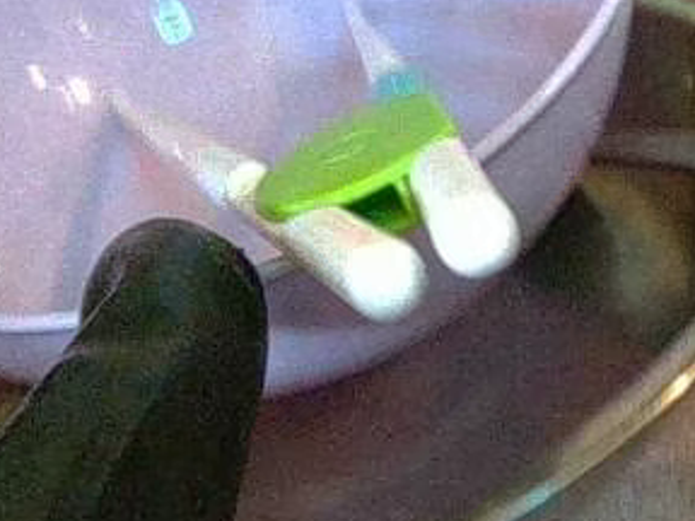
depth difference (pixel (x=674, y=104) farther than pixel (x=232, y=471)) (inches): 3
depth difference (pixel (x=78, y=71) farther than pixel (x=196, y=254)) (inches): 4
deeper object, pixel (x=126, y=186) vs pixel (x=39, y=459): pixel (x=126, y=186)
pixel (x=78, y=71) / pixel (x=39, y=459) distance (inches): 6
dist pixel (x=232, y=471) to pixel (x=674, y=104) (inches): 5
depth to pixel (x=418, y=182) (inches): 4
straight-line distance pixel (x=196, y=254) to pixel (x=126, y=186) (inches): 4
